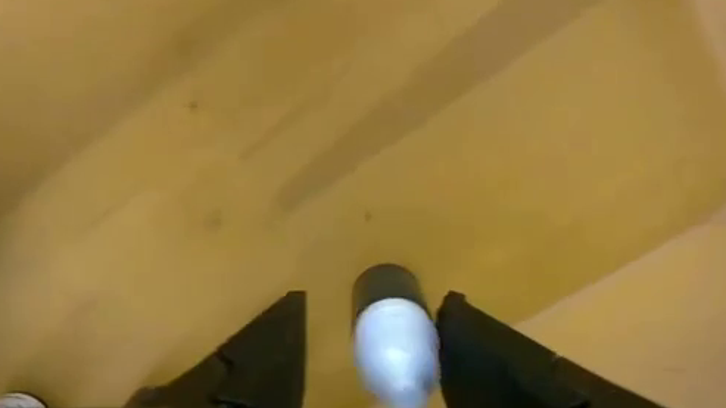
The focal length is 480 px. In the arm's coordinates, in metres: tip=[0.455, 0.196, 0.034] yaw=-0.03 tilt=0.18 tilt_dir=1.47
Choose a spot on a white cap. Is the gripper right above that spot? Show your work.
White cap: pixel (396, 333)
Going straight down, the gripper lands at: (380, 318)
Error right in the picture ~ 0.002 m
Error up in the picture ~ 0.001 m
Picture right, in the arm's axes = (cos(yaw), sin(yaw)) = (cos(-0.03), sin(-0.03)) = (1.000, -0.030)
Picture up, in the arm's axes = (-sin(yaw), cos(yaw)) = (0.030, 1.000)
Move = error right * picture right + error up * picture up = 0.002 * (1.000, -0.030) + 0.001 * (0.030, 1.000) = (0.002, 0.001) m
Target = tip + move = (0.455, 0.196) + (0.002, 0.001) = (0.457, 0.197) m
Distance to move = sqrt(0.002**2 + 0.001**2) = 0.002 m
Lined up (within 0.02 m)? 0.002 < 0.02, so yes
